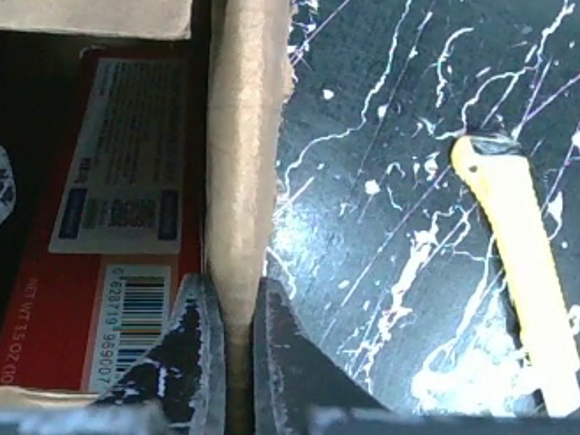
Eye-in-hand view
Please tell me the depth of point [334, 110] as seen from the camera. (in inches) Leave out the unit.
13

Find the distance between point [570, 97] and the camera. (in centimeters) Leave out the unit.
34

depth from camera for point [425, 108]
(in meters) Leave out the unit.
0.33

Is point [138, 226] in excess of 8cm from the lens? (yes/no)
Yes.

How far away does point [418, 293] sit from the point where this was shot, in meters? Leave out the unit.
0.34

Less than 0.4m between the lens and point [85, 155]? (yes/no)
Yes.

